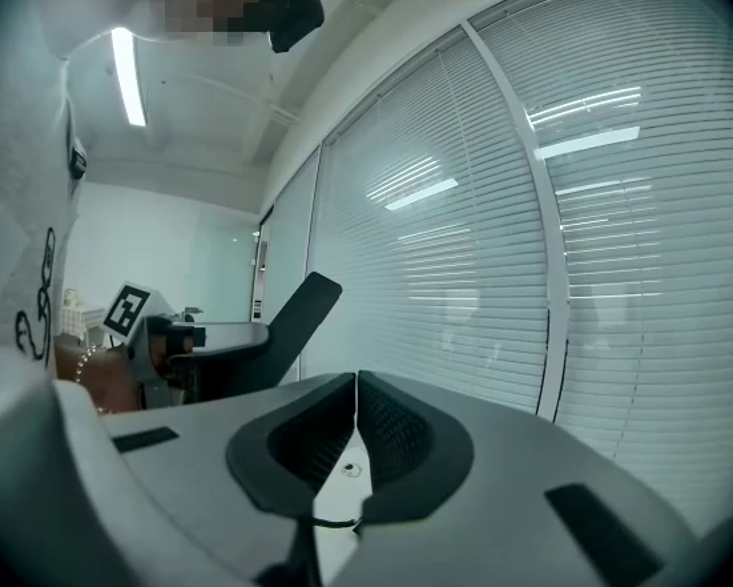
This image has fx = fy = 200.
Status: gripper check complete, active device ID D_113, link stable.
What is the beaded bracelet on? The beaded bracelet is on a person's wrist.
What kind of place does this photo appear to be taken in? An indoor room like an office
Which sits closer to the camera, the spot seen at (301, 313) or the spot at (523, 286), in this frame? spot seen at (301, 313)
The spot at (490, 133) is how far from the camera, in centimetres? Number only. 38.6
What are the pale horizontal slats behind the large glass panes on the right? Window blinds
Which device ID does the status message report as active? The active device ID is D_113.
